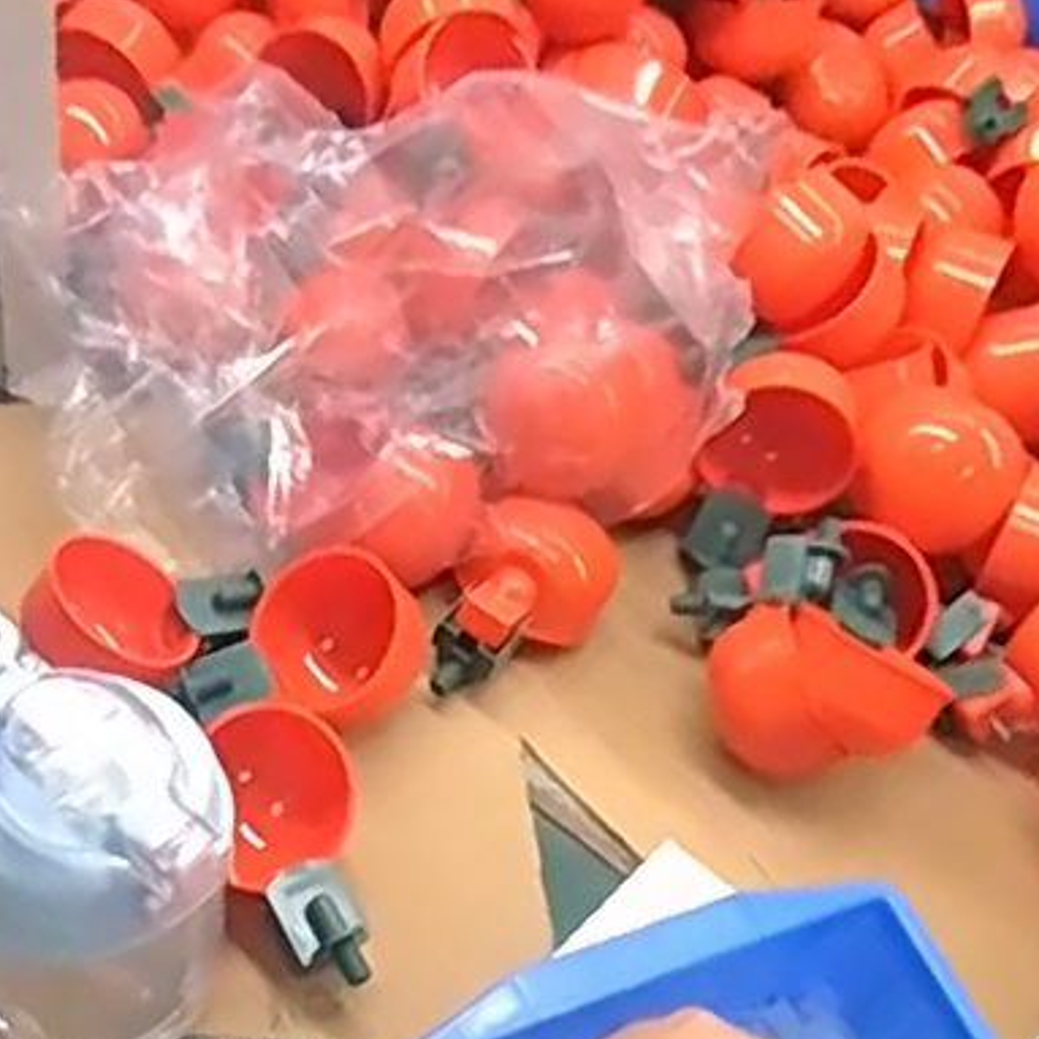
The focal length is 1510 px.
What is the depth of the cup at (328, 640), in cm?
55.9
